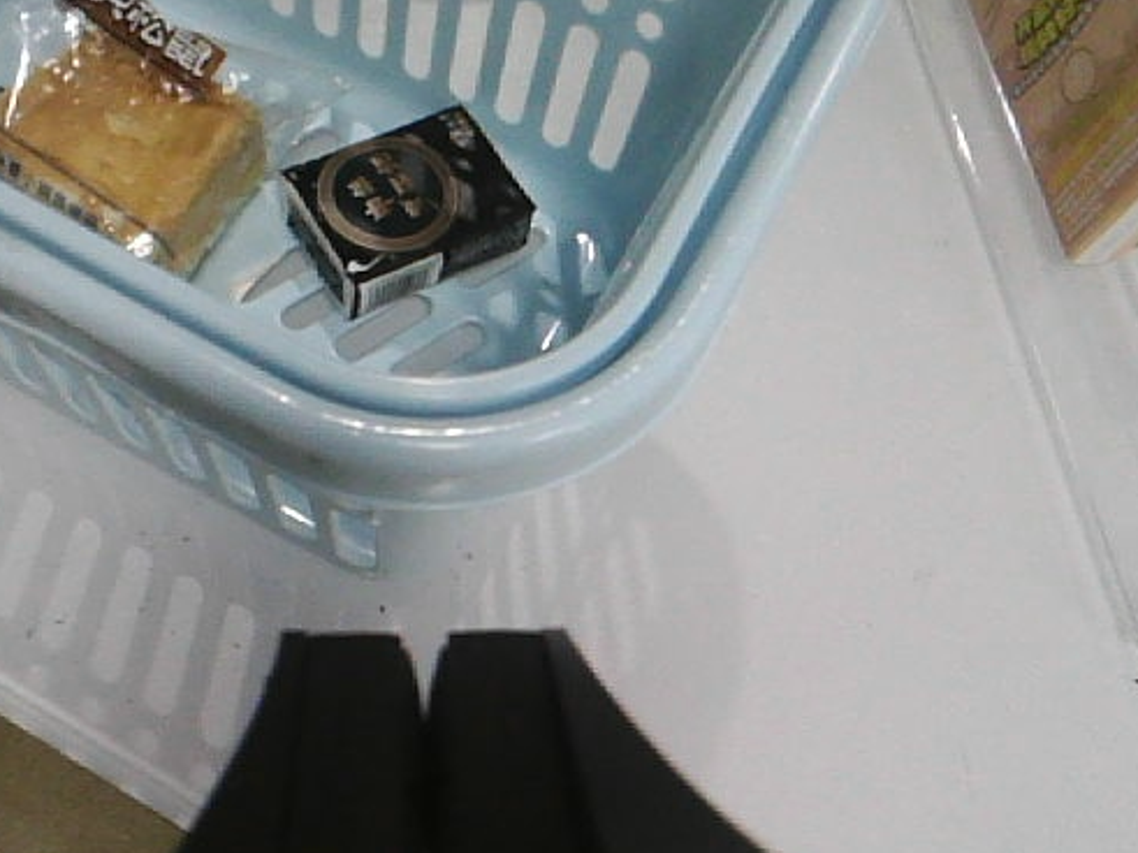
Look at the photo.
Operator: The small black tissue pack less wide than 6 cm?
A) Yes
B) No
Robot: B)
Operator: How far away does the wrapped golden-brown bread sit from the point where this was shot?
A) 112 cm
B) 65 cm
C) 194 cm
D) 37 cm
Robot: D)
